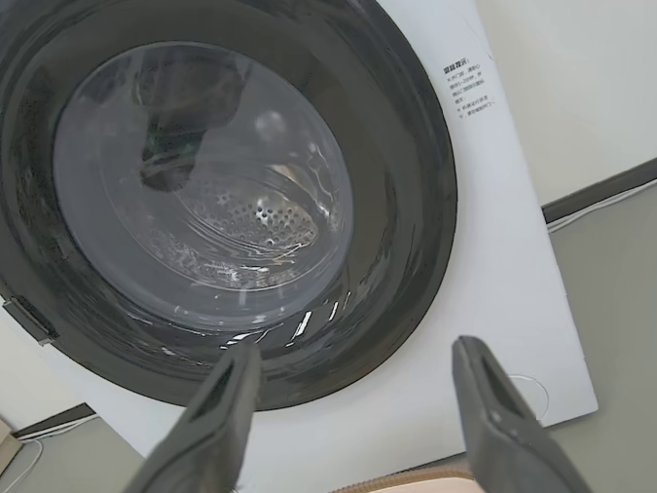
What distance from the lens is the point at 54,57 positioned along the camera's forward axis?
477mm

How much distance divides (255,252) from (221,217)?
0.191 feet

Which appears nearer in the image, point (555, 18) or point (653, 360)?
point (653, 360)

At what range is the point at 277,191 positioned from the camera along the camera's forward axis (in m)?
0.573

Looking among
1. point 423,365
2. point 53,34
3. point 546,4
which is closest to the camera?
point 53,34

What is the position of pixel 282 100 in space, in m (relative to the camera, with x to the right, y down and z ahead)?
(-0.045, -0.145, 0.509)

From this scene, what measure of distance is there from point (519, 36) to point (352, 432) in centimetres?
88.2

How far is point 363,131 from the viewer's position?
47.9 centimetres

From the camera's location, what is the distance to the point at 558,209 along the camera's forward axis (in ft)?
3.824

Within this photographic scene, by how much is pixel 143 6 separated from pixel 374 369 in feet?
1.436

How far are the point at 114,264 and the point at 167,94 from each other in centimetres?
21.9

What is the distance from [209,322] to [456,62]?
0.409m

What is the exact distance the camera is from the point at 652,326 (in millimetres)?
736

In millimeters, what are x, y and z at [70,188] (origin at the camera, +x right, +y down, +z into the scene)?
(-285, -63, 554)

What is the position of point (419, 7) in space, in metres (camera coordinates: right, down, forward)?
(0.080, -0.206, 0.440)

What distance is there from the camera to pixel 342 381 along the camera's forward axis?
0.579 metres

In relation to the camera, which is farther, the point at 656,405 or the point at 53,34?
the point at 656,405

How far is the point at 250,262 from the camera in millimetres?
608

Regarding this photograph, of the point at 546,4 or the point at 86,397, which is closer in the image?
the point at 86,397

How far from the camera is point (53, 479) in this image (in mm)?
1270

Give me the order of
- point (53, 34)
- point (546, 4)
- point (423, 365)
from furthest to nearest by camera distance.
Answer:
point (546, 4)
point (423, 365)
point (53, 34)

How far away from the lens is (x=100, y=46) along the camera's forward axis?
475 millimetres
